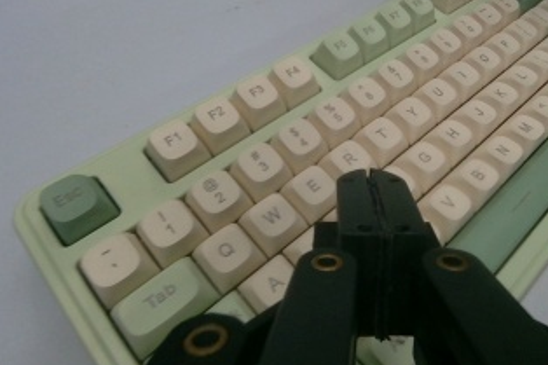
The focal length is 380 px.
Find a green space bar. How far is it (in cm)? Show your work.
Pixel: (491, 236)
Edge pixels: (511, 178), (547, 210)
Size in pixels = √((547 - 511)² + (210 - 178)²) = 48 px
True size ≈ 1.8 cm
Distance from the camera = focal length · true size / size in pixels = 380 · 1.8 / 48 = 14.2 cm
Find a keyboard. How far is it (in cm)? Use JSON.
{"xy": [491, 88], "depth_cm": 17.9}
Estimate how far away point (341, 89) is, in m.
0.17
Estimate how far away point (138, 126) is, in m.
0.19
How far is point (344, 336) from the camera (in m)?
0.05
